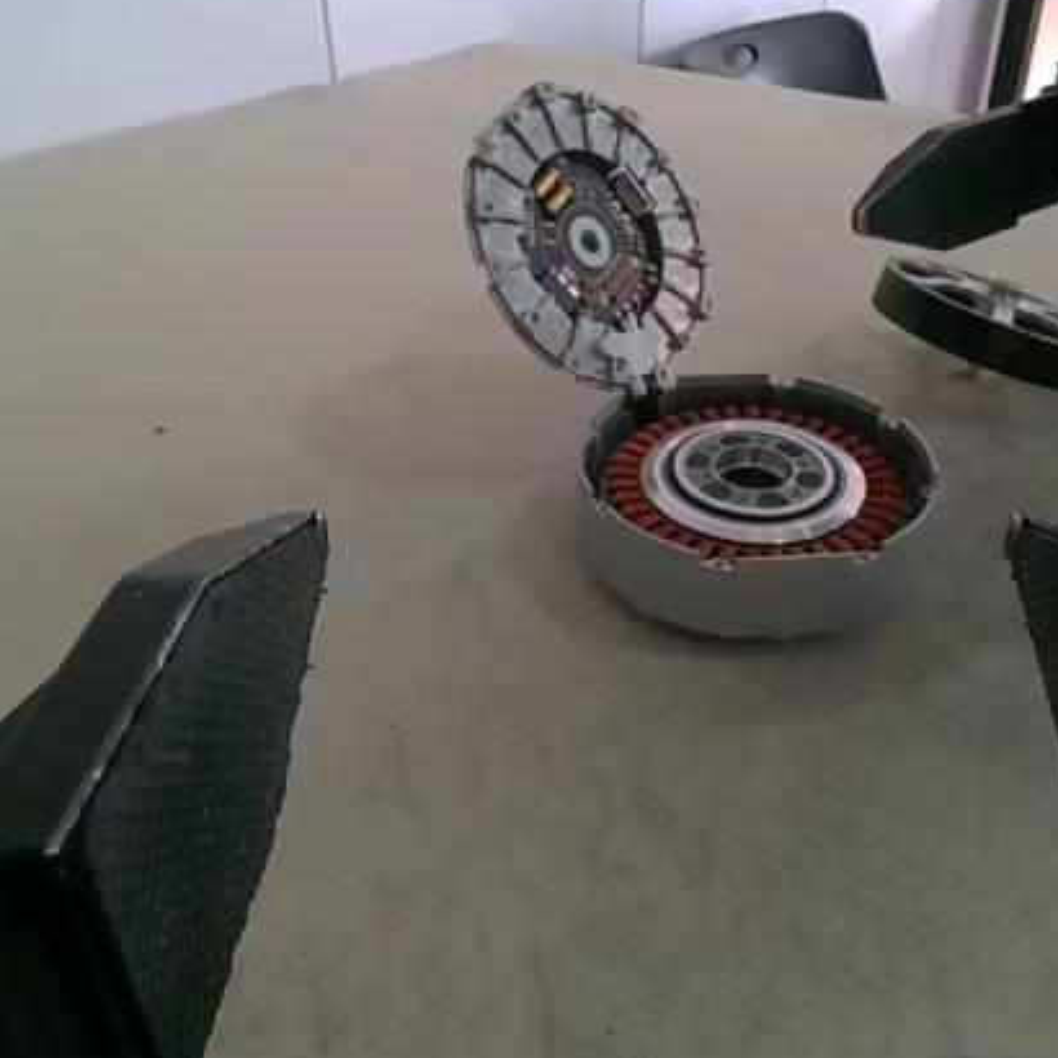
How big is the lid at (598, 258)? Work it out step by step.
True size ~ 8.0 cm
Opposite edges: (505, 112), (667, 366)
Apparent size = sqrt((667 - 505)**2 + (366 - 112)**2) = 301 px
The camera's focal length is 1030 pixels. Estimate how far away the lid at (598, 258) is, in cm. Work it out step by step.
Depth = focal length * true size / apparent size = 1030 * 8.0 / 301 = 27.4 cm
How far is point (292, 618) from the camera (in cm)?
9.4
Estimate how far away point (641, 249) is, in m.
0.281
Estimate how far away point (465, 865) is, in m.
0.189
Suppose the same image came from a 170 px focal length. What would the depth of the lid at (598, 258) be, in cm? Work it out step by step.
Depth = focal length * true size / apparent size = 170 * 8.0 / 301 = 4.5 cm
